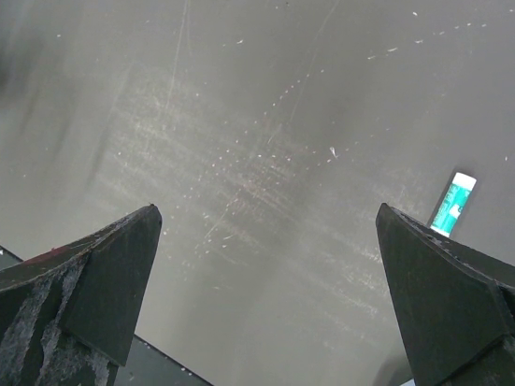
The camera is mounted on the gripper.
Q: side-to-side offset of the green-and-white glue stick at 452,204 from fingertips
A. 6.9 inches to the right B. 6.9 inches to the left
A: A
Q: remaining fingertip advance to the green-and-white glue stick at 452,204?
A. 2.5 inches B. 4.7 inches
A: B
